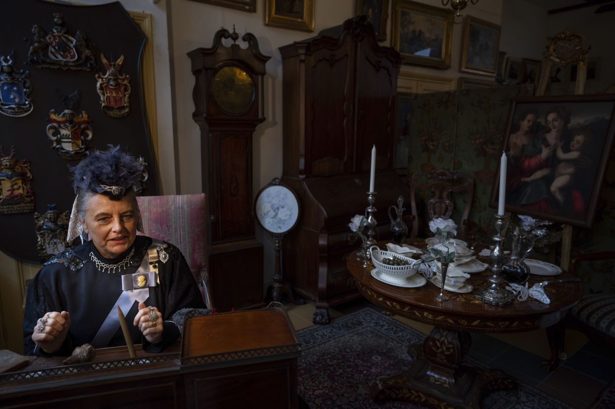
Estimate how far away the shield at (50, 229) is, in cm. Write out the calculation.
Edges: (50, 204), (54, 255)
Physical size ≈ 34.5 cm
Size in pixels = sqrt((54 - 50)^2 + (255 - 204)^2) = 51 px
Focal length ≈ 410 px
Distance from the camera = focal length * physical size / size in pixels = 410 * 34.5 / 51 = 277.4 cm
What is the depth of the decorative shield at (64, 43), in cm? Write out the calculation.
Edges: (26, 61), (95, 61)
Physical size ≈ 44.0 cm
Size in pixels = 95 - 26 = 69 px
Distance from the camera = focal length * physical size / size in pixels = 410 * 44.0 / 69 = 261.4 cm
